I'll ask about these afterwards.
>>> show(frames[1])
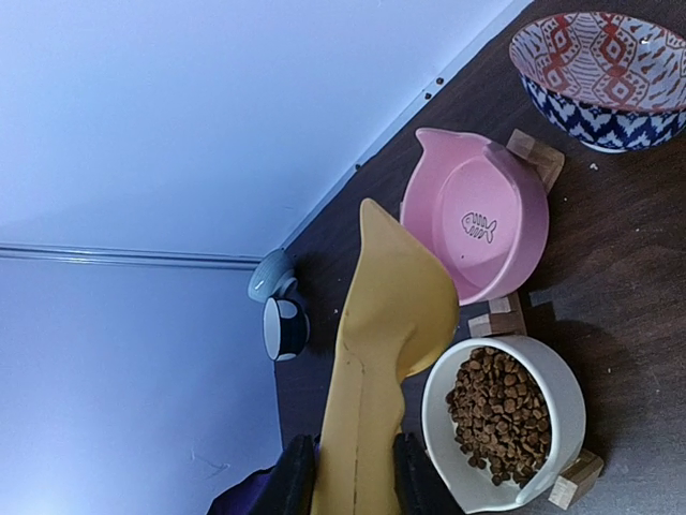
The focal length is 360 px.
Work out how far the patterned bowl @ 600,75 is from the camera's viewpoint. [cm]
18.2 cm
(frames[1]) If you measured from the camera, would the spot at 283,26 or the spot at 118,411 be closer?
the spot at 283,26
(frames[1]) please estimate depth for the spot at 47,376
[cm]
59.7 cm
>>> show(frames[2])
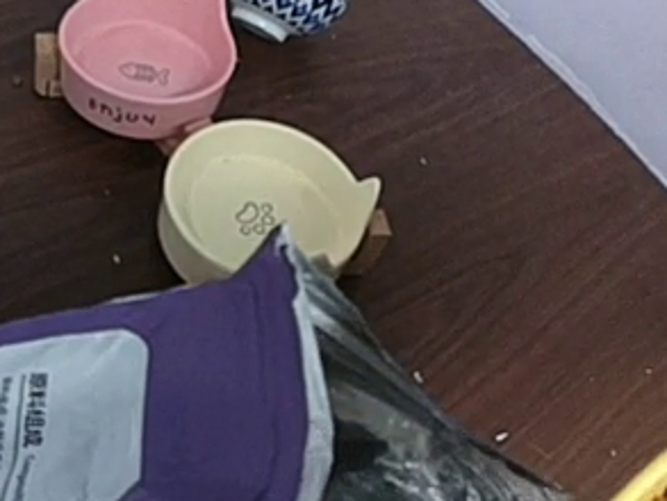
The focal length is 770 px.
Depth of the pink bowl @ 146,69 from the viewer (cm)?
53.6 cm
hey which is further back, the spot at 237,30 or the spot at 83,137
the spot at 237,30
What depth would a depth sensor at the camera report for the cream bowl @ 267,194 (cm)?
50.0 cm
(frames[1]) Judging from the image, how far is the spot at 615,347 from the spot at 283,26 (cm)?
38.1 cm
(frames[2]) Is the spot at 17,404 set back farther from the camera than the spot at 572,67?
no
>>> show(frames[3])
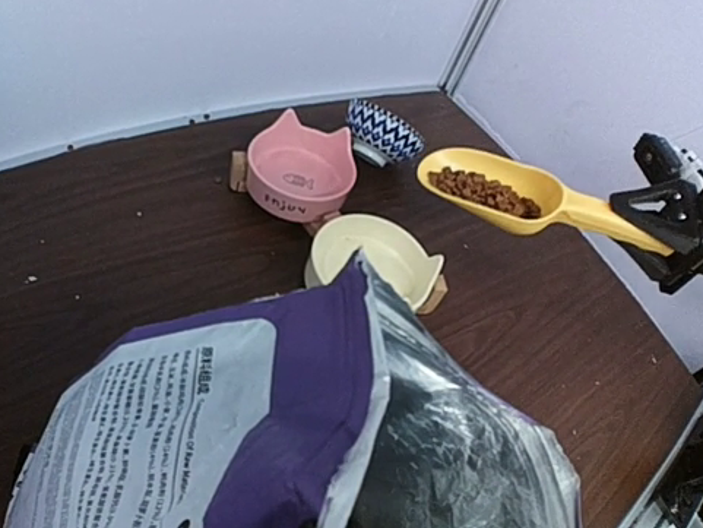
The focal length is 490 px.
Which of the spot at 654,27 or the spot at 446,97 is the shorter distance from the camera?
the spot at 654,27
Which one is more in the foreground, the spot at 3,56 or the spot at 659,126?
the spot at 3,56
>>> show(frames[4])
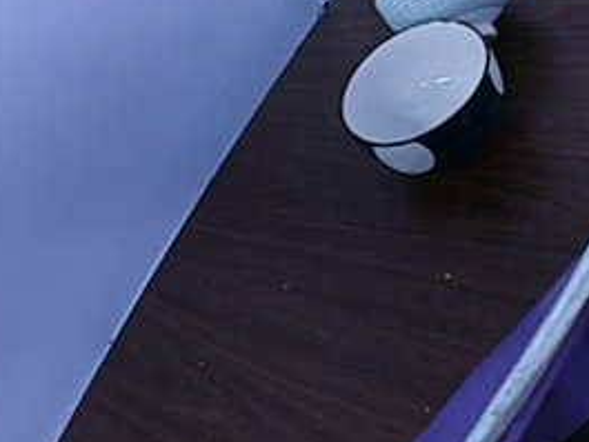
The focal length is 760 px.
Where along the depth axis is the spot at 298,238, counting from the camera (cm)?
57.2 cm
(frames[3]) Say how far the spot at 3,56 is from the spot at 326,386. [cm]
53.2 cm
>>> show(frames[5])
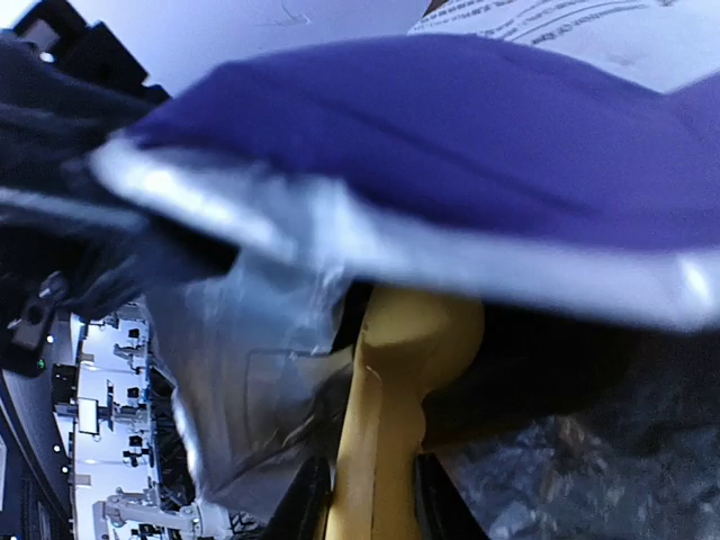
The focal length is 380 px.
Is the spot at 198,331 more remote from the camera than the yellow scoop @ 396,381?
no
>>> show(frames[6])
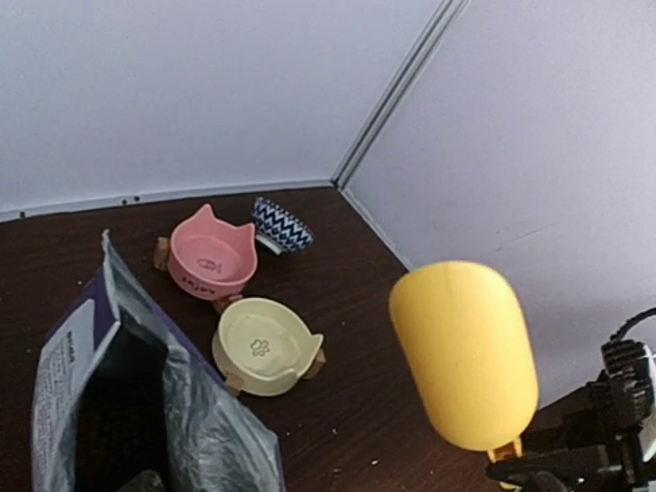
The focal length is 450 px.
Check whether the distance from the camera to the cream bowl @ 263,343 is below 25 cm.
no
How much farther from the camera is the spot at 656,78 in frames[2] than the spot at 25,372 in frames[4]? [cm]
11.4 cm
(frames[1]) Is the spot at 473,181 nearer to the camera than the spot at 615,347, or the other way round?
the spot at 615,347
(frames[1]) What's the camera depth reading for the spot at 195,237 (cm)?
76.1 cm
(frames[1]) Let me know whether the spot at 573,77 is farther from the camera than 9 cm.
yes
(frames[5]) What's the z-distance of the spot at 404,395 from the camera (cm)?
10.8 cm
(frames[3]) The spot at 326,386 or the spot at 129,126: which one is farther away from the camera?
the spot at 129,126
